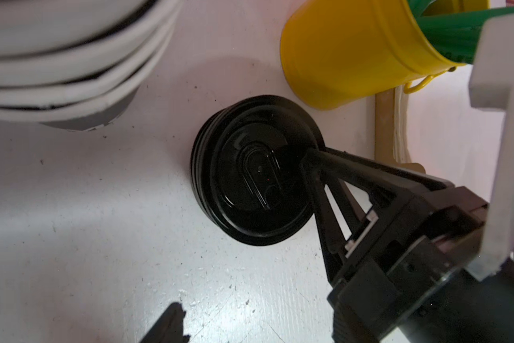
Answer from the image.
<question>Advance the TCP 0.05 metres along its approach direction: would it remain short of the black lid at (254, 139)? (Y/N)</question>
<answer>Y</answer>
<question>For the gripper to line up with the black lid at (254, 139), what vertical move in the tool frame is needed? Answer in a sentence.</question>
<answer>In the gripper frame, the black lid at (254, 139)'s up/down displacement from the approach line is 0.024 metres up.</answer>
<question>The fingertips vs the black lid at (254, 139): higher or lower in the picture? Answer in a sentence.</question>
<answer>In the picture, the fingertips appear lower than the black lid at (254, 139).</answer>
